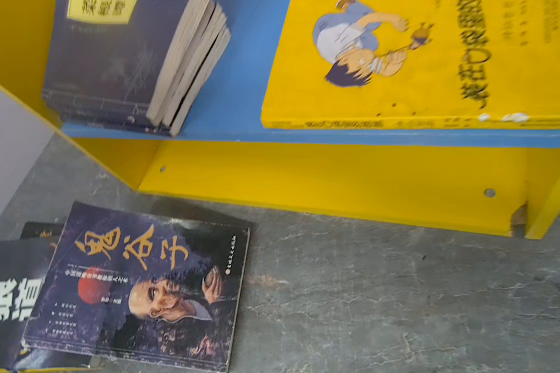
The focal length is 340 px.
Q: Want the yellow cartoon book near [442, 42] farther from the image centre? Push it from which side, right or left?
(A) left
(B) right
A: A
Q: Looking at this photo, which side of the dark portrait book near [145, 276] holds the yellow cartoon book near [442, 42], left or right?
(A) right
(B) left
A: A
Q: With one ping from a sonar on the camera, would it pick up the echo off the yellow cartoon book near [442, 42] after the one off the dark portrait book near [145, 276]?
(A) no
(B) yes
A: A
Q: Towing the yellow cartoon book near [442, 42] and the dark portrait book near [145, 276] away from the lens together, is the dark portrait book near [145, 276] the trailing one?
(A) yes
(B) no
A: B
